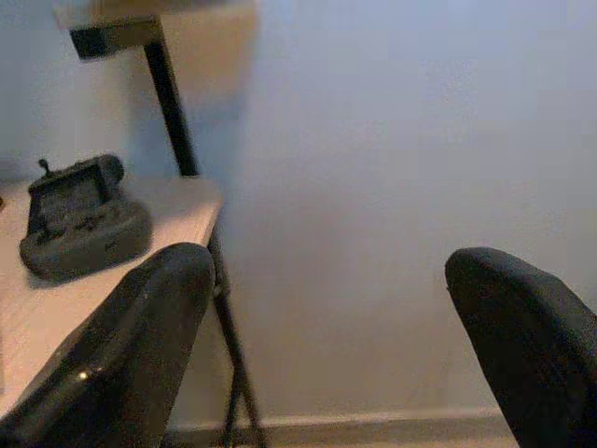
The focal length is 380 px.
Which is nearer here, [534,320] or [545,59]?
[534,320]

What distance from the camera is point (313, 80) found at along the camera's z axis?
0.46 m

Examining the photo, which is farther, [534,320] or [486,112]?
[486,112]

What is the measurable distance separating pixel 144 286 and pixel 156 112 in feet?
1.44

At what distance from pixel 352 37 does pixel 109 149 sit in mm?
325

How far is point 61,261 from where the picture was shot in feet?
0.96

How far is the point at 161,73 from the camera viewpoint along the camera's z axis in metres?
0.41

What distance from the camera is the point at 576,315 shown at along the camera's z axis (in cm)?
6.4

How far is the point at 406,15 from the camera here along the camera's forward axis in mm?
421

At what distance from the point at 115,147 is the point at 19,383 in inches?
13.15

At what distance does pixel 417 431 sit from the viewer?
0.83 meters

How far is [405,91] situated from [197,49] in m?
0.25

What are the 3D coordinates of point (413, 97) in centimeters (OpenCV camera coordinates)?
(13.7, -15.6, 46.9)

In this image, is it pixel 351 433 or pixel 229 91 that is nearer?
pixel 229 91

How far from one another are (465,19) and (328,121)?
0.19 metres

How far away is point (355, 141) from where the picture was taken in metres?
0.50

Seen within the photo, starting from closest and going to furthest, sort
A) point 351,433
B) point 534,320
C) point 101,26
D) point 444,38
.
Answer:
point 534,320
point 101,26
point 444,38
point 351,433

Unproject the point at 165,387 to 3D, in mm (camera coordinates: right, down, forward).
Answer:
(-26, 31, 74)

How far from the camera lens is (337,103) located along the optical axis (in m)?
0.47

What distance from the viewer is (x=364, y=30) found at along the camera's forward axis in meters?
0.43

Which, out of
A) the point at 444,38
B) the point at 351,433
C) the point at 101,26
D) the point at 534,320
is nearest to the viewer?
the point at 534,320

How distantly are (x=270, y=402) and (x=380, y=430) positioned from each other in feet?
0.82

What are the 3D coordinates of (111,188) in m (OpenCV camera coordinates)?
(-0.184, -0.036, 0.372)
